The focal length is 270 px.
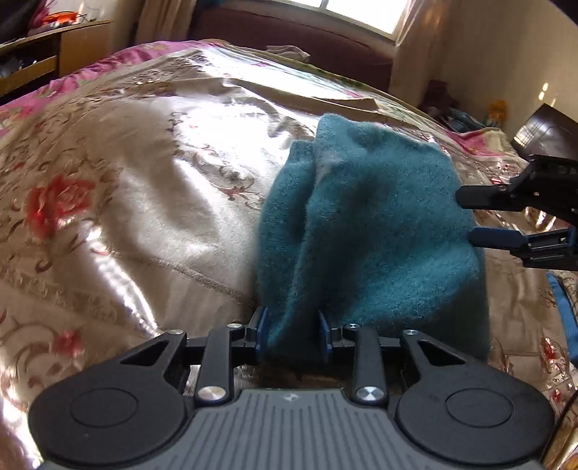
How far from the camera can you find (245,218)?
0.225 metres

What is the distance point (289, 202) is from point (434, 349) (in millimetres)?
131

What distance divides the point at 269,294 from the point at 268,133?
10.54 inches

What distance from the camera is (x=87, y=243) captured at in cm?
15.9

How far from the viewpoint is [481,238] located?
0.182 metres

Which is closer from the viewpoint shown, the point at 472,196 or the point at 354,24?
the point at 472,196

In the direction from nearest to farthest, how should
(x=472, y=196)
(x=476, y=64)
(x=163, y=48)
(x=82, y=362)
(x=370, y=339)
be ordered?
1. (x=370, y=339)
2. (x=82, y=362)
3. (x=472, y=196)
4. (x=163, y=48)
5. (x=476, y=64)

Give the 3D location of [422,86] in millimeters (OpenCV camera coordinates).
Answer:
(975, -1227, 1557)

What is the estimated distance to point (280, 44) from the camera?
5.046 ft

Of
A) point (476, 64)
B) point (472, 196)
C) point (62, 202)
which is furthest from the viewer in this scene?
point (476, 64)

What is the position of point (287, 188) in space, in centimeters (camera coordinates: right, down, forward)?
(-0.3, -4.4, 18.6)

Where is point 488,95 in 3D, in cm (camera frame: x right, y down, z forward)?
(151.3, -119.9, 138.4)

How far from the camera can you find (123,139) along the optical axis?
243mm

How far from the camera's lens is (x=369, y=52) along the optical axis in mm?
1559

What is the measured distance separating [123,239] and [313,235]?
136mm

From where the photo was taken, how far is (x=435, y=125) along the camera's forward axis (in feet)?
3.342

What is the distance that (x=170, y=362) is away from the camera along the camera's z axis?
72 mm

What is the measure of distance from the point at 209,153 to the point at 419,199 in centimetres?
21.2

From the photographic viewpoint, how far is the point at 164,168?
0.748ft

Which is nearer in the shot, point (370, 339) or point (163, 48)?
point (370, 339)

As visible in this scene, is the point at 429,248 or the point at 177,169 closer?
the point at 429,248

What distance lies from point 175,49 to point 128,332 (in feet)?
3.072

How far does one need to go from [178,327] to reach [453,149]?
3.313 feet
